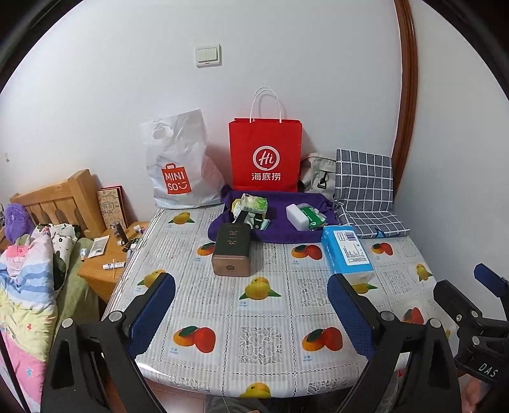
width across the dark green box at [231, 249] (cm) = 7.8
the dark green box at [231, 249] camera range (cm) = 42.2
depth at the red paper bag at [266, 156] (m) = 0.601
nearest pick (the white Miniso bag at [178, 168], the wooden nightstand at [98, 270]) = white Miniso bag
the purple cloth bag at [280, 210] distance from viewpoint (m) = 0.639
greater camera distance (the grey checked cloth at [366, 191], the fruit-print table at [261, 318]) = grey checked cloth
